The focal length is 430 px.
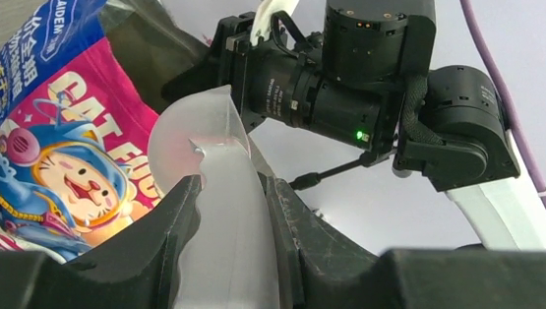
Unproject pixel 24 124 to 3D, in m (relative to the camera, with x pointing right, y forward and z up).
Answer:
(-0.206, 0.333, 0.025)

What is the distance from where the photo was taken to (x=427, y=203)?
2.755ft

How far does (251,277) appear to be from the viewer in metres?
0.097

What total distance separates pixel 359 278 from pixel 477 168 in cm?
28.0

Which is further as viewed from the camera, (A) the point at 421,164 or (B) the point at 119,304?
(A) the point at 421,164

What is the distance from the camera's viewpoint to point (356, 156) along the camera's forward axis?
83.8 cm

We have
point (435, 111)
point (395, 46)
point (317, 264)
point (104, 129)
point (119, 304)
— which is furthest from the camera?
point (104, 129)

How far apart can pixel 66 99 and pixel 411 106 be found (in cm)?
25.6

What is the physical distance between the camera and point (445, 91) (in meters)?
0.311

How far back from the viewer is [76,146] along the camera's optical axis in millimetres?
334

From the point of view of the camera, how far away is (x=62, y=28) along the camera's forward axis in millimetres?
310

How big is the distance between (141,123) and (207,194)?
20.1cm

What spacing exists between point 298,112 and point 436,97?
98 millimetres

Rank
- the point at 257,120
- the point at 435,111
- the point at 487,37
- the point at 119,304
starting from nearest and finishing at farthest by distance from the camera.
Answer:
the point at 119,304, the point at 435,111, the point at 257,120, the point at 487,37

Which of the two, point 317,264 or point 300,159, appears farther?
point 300,159

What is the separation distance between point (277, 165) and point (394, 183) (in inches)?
9.31

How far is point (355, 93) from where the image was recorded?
30.9cm

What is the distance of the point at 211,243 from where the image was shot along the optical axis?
0.109 meters

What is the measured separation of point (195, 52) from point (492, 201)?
10.33 inches

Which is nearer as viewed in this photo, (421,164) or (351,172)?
(421,164)

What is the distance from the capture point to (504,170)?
30.6 centimetres

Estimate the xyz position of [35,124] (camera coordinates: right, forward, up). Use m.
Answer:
(-0.194, 0.331, 0.024)

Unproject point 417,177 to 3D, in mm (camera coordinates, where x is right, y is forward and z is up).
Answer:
(268, 822, -42)
